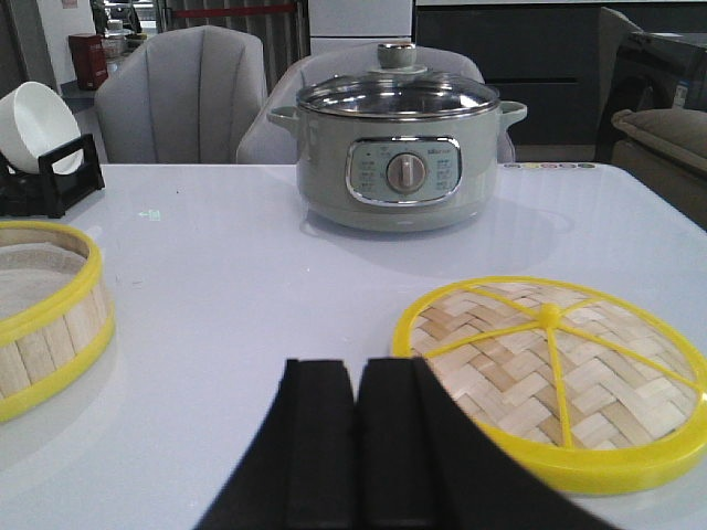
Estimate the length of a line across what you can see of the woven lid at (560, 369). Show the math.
Real size ≈ 21.6 cm
Opposite edges: (441, 288), (694, 462)
Apparent size = √((694 - 441)² + (462 - 288)²) = 307 px
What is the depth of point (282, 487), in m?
0.08
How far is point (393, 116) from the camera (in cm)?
54.4
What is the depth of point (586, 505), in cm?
30.2
